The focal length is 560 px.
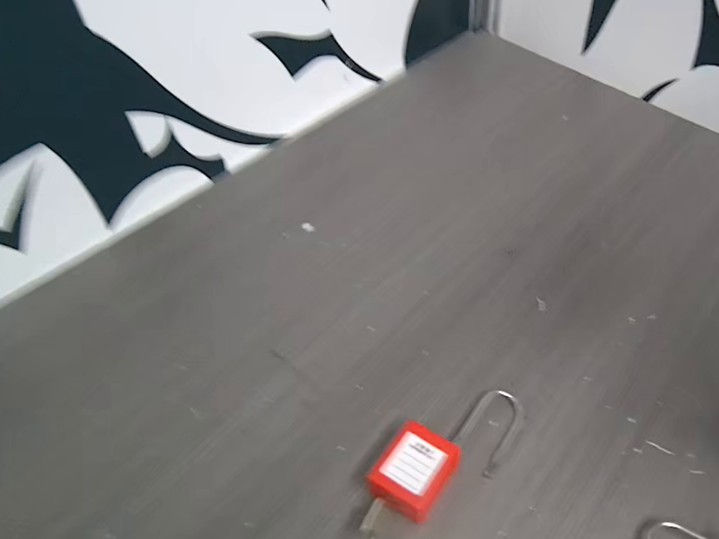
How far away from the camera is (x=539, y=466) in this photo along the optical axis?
33.6 centimetres

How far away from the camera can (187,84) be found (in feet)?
1.801

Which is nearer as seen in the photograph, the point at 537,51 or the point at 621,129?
the point at 621,129

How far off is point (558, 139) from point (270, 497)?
439 mm

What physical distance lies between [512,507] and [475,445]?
0.045 metres

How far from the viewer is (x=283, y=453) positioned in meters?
0.367

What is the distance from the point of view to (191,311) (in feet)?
1.508

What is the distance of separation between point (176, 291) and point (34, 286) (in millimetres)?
106

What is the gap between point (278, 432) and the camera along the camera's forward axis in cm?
37.8

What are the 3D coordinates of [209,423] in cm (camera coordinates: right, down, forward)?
(-9.5, 9.6, 39.0)

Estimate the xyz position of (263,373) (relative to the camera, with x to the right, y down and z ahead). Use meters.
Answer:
(-0.064, 0.070, 0.413)

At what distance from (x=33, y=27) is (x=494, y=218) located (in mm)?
361

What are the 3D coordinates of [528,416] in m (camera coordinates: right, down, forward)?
(0.117, 0.094, 0.362)

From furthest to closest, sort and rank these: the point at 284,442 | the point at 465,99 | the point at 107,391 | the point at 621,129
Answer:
the point at 465,99 > the point at 621,129 > the point at 107,391 > the point at 284,442

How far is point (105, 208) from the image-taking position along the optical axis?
540 mm

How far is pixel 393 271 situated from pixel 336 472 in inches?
6.76

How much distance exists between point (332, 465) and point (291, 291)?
15.0 cm

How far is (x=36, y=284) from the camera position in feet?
1.618

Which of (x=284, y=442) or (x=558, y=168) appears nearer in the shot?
(x=284, y=442)

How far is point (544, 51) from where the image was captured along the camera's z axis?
2.509 feet

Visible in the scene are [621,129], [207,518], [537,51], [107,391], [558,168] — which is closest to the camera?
[207,518]

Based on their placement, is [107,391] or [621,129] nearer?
[107,391]

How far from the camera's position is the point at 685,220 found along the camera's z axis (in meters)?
0.479
